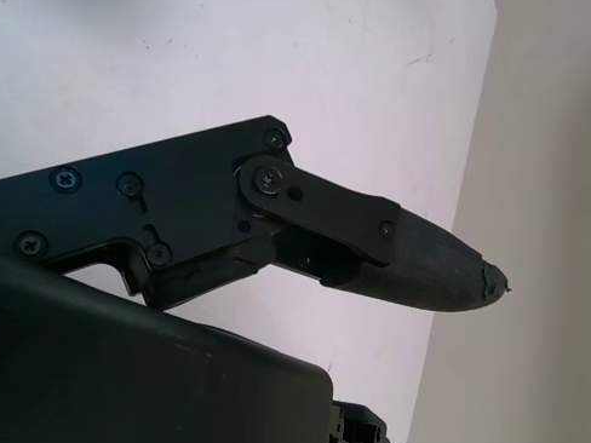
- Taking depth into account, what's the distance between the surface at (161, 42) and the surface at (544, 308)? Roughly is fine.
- approx. 0.51 m
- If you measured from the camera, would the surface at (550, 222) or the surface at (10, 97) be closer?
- the surface at (10, 97)
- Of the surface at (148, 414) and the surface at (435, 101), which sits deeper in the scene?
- the surface at (435, 101)
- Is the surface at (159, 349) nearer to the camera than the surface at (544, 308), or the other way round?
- the surface at (159, 349)
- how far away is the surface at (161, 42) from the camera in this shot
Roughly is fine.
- approx. 0.24 m
